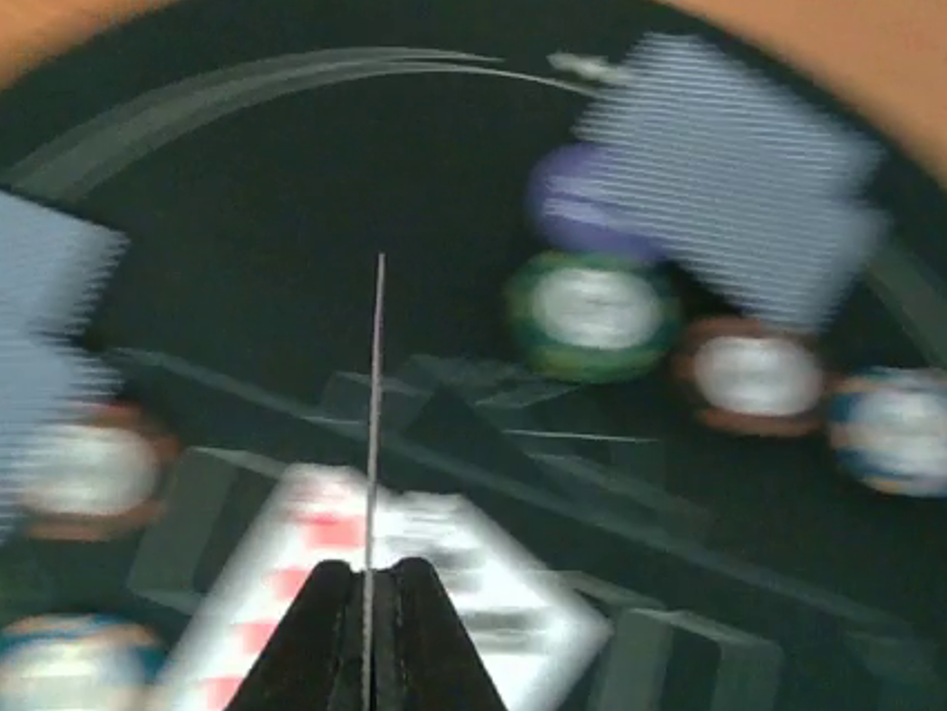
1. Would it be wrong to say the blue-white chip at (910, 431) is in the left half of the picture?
Yes
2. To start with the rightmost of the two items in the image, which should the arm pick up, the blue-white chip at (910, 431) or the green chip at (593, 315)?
The blue-white chip
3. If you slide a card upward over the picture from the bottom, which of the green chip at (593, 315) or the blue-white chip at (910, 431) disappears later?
The green chip
